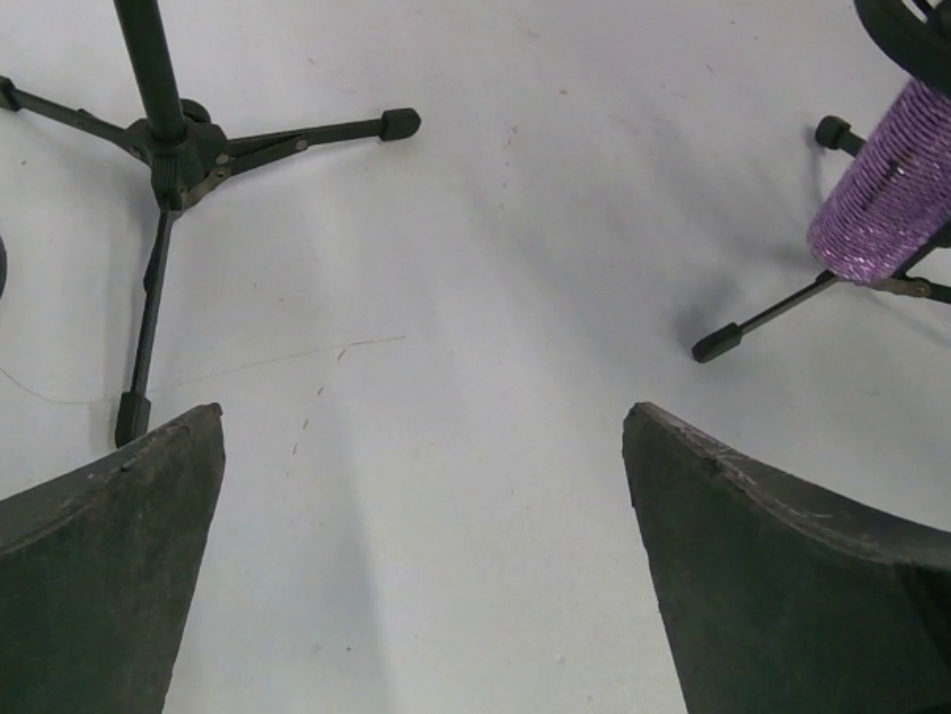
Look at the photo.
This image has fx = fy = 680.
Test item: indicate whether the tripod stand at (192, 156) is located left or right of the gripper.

My answer: left.

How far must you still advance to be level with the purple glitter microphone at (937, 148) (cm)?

Looks like 9.6 cm.

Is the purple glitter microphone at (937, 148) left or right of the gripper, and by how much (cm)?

15.9 cm to the right to line up with the purple glitter microphone at (937, 148).

